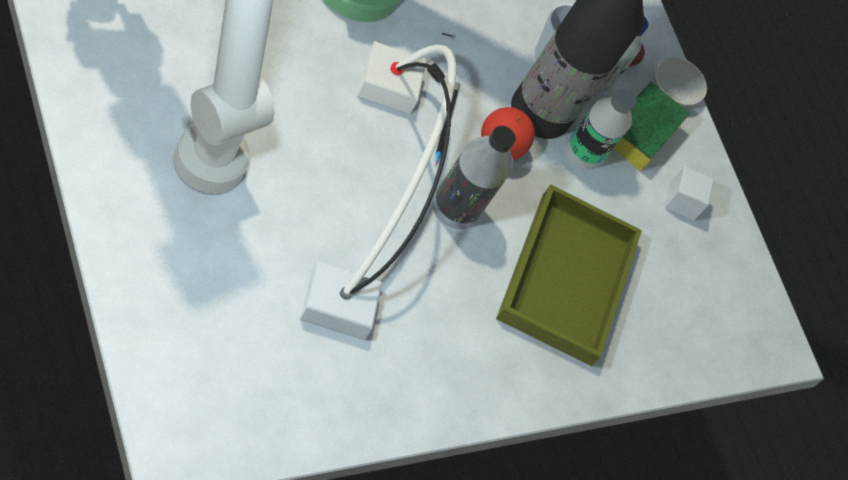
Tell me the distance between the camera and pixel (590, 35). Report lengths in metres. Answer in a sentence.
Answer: Pixel (590, 35) sits 2.10 meters from the camera.
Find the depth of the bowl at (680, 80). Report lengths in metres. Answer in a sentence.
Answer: The bowl at (680, 80) is at a depth of 2.41 meters.
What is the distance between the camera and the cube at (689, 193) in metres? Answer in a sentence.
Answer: The z-distance from the camera to the cube at (689, 193) is 2.26 meters.
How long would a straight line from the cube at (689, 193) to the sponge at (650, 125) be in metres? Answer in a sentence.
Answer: As the crow flies, the cube at (689, 193) to the sponge at (650, 125) is 0.11 meters.
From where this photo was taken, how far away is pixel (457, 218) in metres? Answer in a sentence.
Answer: From the viewpoint of this photo, pixel (457, 218) is 2.15 meters away.
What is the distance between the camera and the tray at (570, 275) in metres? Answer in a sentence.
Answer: The distance from the camera to the tray at (570, 275) comes out to 2.19 meters.
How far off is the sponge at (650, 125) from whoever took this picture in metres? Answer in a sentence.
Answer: The sponge at (650, 125) sits 2.31 meters from the camera.
